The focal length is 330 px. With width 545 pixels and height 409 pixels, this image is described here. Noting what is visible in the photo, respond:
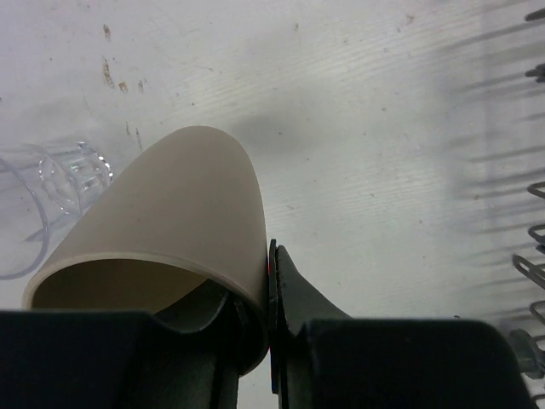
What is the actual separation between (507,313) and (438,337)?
31.3 cm

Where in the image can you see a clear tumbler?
(50,195)

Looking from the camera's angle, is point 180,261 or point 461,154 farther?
point 461,154

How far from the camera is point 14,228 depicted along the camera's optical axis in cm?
29.9

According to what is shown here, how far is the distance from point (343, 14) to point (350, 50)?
0.074 feet

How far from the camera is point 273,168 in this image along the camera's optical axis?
257mm

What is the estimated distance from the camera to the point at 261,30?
0.226 meters

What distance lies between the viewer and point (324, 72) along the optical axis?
0.231 meters

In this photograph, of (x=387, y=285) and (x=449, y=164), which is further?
(x=387, y=285)

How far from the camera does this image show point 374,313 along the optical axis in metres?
0.292

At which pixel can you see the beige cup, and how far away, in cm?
(170, 213), 9.5 cm

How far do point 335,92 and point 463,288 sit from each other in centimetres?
19.3

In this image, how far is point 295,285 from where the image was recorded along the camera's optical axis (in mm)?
90

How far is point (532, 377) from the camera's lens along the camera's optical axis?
250 mm

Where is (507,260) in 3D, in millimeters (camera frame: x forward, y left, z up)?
(264, -184, -43)

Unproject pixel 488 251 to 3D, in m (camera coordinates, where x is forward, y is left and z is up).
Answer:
(0.263, -0.168, -0.036)

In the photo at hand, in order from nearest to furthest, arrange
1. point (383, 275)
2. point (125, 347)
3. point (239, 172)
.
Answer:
point (125, 347) < point (239, 172) < point (383, 275)

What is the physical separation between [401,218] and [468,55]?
12.1cm

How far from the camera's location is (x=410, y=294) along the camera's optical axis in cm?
28.2
